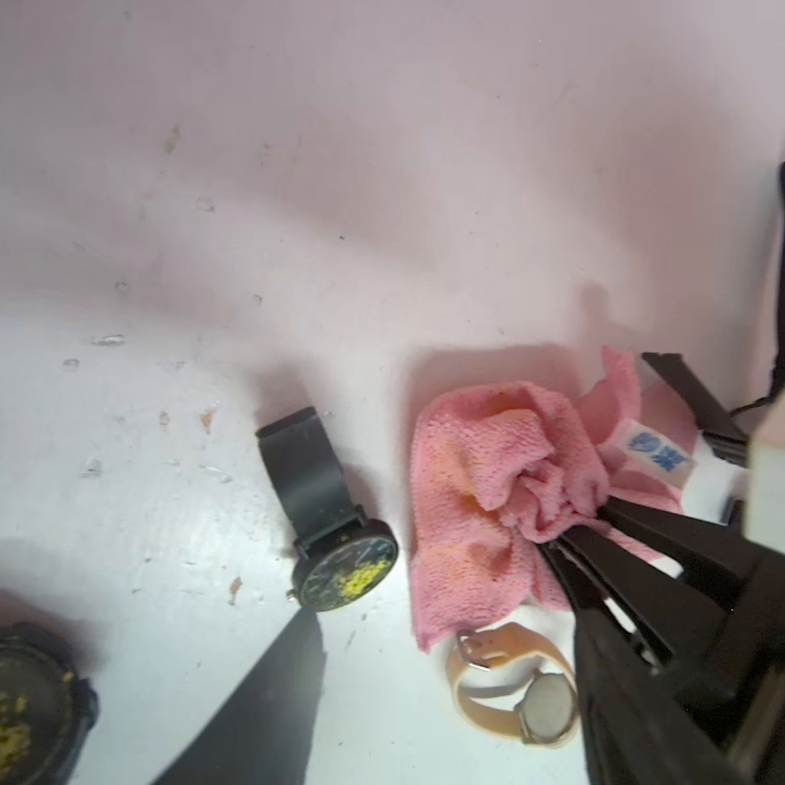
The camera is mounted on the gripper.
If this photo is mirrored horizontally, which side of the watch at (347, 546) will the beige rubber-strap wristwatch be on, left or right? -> Left
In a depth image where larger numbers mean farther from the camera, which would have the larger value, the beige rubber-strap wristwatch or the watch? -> The beige rubber-strap wristwatch
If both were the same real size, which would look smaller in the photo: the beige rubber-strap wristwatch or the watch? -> The beige rubber-strap wristwatch
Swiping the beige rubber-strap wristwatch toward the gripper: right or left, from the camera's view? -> Left
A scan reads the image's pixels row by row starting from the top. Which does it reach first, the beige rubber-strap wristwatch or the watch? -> The watch
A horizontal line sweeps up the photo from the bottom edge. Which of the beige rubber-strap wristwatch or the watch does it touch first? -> The beige rubber-strap wristwatch
